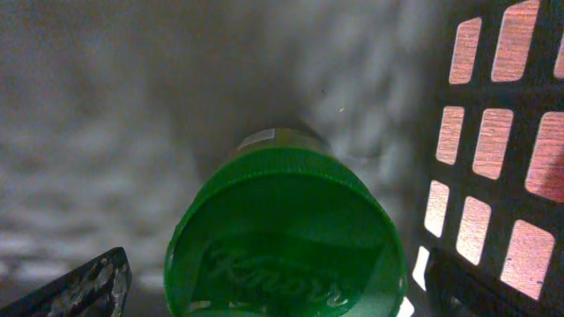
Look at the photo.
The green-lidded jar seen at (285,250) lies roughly 0.7 inches from the fingertips.
